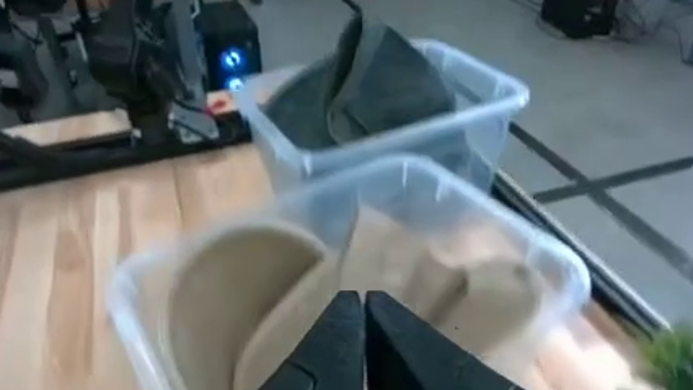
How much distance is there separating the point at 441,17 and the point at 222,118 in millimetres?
3354

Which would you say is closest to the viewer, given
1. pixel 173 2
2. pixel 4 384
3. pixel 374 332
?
pixel 374 332

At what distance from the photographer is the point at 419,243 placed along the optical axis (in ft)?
1.225

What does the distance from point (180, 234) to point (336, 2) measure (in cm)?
380.0

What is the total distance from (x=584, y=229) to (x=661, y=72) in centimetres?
156.6

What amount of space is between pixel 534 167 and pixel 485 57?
1.188m

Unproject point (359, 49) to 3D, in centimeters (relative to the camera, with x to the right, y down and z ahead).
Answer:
(1.3, -15.3, 57.6)

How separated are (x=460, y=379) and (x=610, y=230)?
2.109m

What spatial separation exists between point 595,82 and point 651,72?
347 millimetres

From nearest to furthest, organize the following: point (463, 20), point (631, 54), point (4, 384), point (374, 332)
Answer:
point (374, 332) < point (4, 384) < point (631, 54) < point (463, 20)

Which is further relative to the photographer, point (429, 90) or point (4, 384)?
point (429, 90)

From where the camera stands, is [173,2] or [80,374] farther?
[173,2]

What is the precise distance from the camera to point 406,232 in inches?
14.89

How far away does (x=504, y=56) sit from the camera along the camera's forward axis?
3.265 metres

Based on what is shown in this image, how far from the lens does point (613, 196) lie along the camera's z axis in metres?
2.115

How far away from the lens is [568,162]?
231.7 centimetres

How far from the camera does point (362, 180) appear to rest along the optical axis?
0.421 metres

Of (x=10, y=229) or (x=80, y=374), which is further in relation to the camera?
(x=10, y=229)

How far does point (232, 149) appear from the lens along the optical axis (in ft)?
2.411

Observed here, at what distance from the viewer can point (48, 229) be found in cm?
59.6

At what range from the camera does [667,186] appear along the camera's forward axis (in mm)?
2162

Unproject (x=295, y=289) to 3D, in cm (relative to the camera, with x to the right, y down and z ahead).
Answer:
(-3.6, 6.7, 37.0)

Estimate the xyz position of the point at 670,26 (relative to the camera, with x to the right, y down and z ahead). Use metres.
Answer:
(2.023, -1.042, 3.464)
